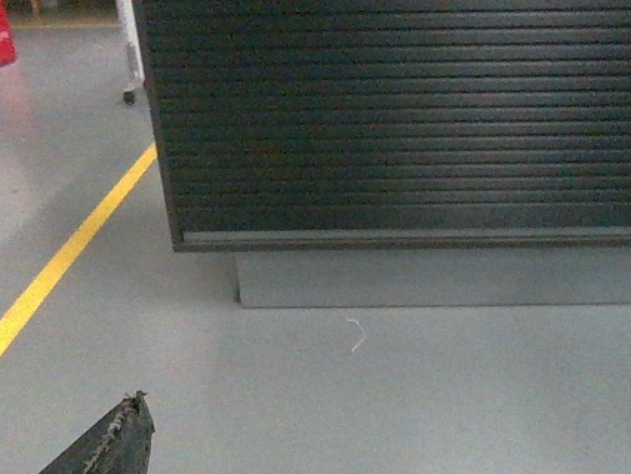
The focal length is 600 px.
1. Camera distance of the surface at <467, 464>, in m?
Roughly 0.774 m from the viewpoint.
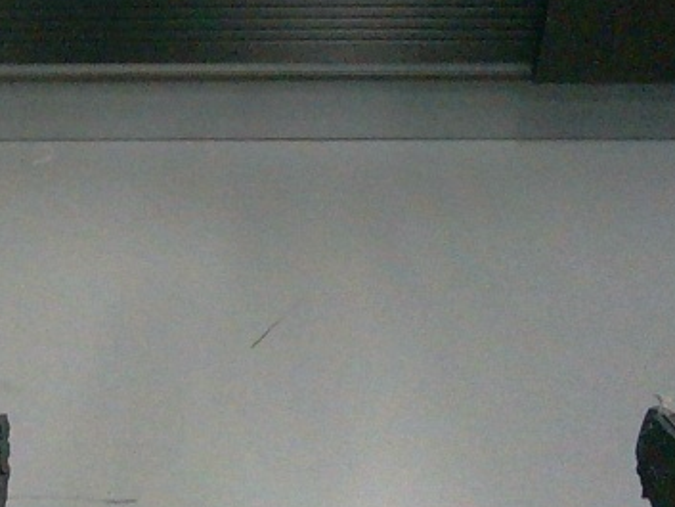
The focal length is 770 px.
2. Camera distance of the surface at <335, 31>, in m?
Roughly 1.551 m from the viewpoint.
